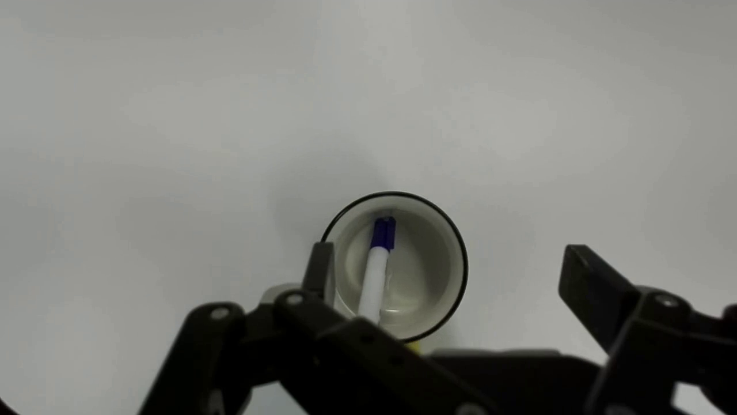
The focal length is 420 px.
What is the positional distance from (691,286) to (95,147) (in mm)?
510

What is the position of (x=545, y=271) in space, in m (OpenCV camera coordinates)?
(0.140, 0.049, 0.338)

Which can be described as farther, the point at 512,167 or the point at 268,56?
the point at 268,56

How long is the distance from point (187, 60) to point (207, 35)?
0.029 meters

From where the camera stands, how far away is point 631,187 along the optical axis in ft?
1.119

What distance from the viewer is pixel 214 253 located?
357mm

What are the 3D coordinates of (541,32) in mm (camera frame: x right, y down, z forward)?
(146, -151, 361)

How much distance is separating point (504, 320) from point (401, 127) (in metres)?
0.179

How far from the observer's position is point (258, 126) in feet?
1.208

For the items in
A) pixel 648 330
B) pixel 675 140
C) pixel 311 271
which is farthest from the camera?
pixel 675 140

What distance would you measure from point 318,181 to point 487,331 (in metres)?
0.184

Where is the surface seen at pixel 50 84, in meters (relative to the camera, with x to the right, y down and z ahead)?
(-0.292, -0.114, 0.387)

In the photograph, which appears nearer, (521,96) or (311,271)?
(311,271)

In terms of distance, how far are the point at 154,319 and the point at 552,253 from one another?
1.091 feet

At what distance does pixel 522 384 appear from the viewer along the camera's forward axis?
8.7 cm

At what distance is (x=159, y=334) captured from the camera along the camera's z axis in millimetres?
353

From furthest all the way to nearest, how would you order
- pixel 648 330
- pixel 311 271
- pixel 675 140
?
pixel 675 140
pixel 311 271
pixel 648 330

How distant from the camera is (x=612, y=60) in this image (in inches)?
13.95

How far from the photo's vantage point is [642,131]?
1.134ft

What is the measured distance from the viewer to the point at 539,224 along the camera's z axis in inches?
13.47

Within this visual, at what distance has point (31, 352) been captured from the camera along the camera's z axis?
359mm

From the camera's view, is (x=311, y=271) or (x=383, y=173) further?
(x=383, y=173)

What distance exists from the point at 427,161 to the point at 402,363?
0.925 feet
